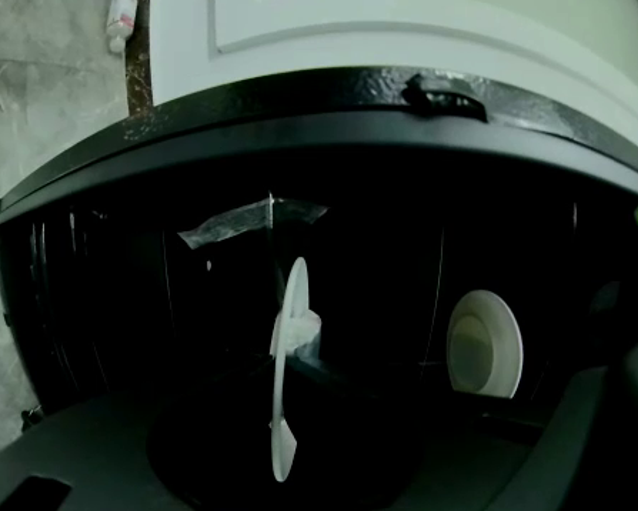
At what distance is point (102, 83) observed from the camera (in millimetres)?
252

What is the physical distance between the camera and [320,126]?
69mm

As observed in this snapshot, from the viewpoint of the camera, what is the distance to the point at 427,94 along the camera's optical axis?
6.2cm

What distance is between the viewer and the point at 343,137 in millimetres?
70

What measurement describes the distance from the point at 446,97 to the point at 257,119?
67mm

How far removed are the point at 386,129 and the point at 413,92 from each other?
1.8cm

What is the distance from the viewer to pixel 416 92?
6.3 centimetres

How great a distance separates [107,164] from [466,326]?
366mm

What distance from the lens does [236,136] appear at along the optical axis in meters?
0.070

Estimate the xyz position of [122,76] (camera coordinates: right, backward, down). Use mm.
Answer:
(-453, -294, -452)

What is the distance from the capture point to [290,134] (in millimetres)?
70

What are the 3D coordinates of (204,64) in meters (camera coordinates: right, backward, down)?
(-0.223, -0.328, -0.416)

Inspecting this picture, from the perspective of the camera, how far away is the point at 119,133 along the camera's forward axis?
0.069 m

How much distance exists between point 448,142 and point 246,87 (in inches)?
3.02

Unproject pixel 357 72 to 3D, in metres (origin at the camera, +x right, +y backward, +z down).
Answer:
(0.017, -0.065, -0.066)

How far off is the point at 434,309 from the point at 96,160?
43.8 cm

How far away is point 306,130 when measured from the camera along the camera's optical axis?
0.228 ft

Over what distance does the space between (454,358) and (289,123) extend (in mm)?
335
